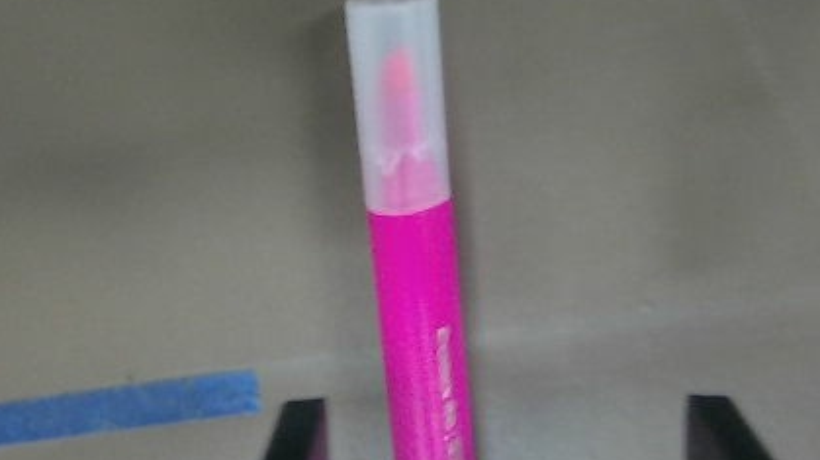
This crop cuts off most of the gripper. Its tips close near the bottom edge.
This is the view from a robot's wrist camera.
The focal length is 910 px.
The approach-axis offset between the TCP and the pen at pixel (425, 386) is 9 mm.
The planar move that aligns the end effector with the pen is 14 mm to the left and 6 mm up.
